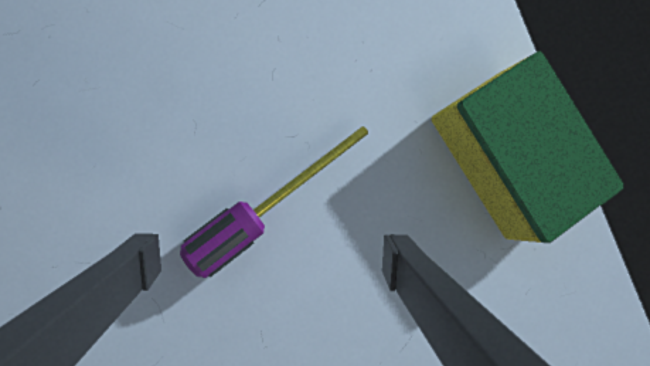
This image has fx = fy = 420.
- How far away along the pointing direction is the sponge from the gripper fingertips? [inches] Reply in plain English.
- Projected onto the approach axis, the distance from the fingertips to the sponge comes to 2.4 in.
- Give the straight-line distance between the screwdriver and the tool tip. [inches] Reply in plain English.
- The gap from the gripper tips to the screwdriver is around 1.9 in.
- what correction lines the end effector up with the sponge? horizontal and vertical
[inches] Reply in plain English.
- The sideways and vertical offset from the gripper's axis to the sponge is 5.2 in to the right and 1.1 in up.
